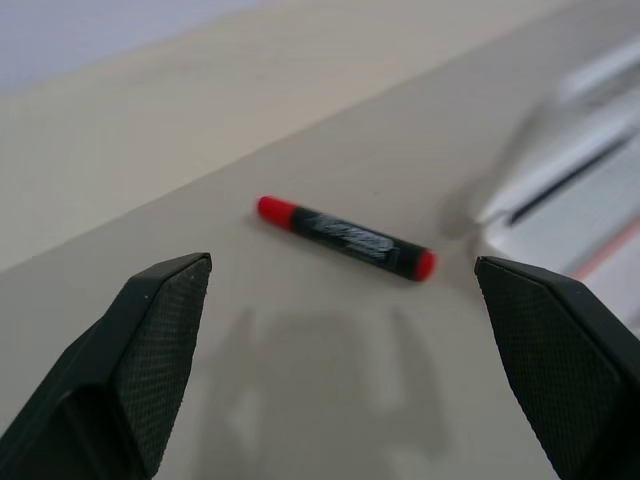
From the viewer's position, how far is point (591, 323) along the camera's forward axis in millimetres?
65

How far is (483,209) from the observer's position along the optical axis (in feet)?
0.743

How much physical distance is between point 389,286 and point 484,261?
108 mm

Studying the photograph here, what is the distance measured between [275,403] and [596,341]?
0.434ft

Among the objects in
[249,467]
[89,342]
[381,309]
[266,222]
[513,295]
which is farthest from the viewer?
[266,222]

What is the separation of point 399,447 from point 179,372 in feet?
0.336

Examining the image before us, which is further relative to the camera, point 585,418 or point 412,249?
point 412,249

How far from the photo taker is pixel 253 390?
0.171 meters

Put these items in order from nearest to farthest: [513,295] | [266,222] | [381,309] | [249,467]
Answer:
[513,295] → [249,467] → [381,309] → [266,222]

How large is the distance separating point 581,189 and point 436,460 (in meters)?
0.184

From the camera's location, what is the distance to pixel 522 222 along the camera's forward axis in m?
0.221

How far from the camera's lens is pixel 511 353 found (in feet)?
0.281

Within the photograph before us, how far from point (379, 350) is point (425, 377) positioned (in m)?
0.023

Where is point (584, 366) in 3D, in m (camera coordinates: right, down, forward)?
(0.043, 0.021, 0.064)

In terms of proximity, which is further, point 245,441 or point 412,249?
point 412,249

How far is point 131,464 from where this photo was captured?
2.51 inches

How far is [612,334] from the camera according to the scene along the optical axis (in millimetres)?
63

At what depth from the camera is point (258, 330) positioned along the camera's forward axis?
19.5cm

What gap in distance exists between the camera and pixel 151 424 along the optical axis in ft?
0.220

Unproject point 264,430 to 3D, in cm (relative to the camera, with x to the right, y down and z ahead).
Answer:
(-2.2, 7.6, 15.7)

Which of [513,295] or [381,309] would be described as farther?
[381,309]

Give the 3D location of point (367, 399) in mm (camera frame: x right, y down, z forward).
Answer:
(20, 66, 164)

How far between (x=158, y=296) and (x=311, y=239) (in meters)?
0.169
